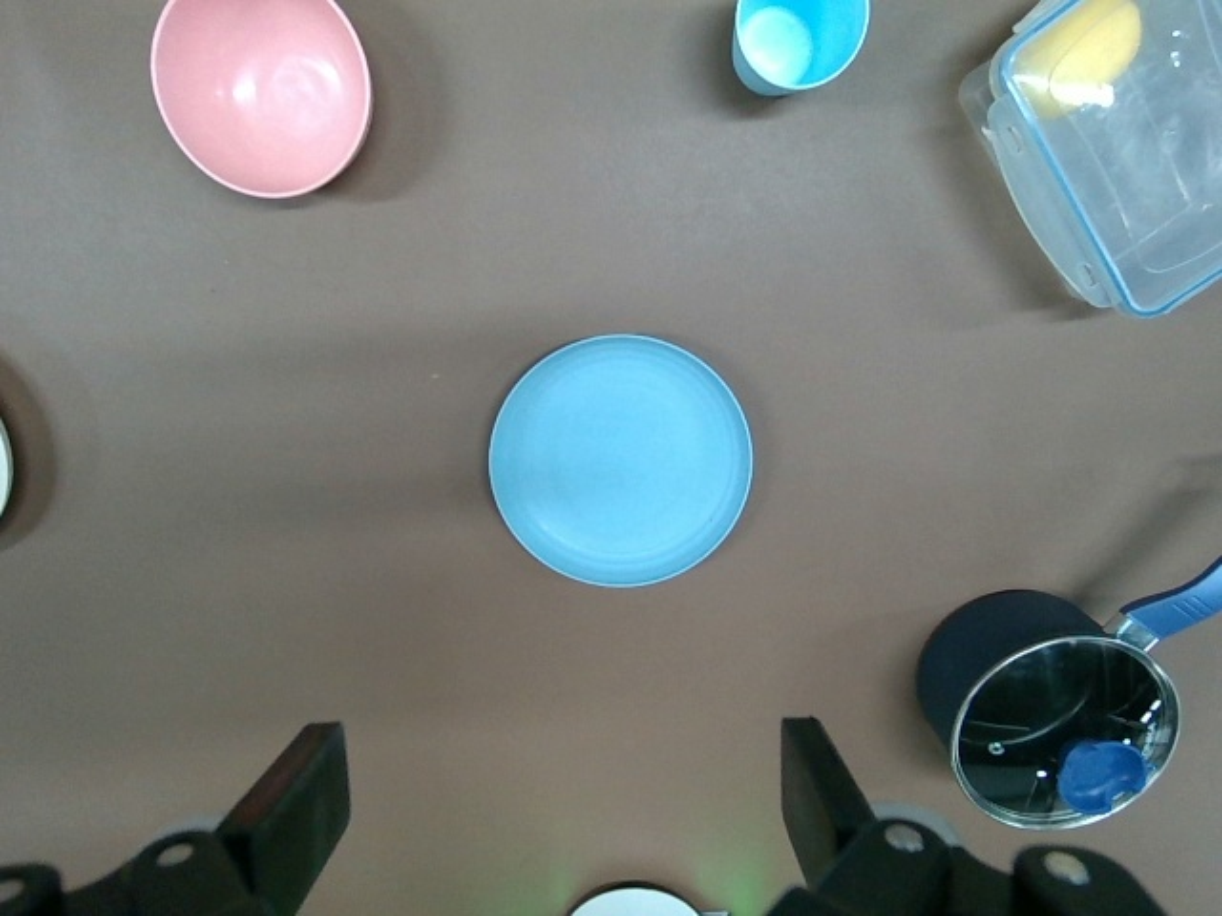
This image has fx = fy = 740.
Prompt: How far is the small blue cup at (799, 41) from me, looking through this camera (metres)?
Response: ~0.493 m

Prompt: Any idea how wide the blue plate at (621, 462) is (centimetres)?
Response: ~20.4 cm

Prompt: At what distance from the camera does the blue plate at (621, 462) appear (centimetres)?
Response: ~58.0 cm

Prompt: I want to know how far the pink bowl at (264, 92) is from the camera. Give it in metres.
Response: ~0.500 m

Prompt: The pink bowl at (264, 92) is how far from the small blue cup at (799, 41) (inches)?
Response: ~14.4 in

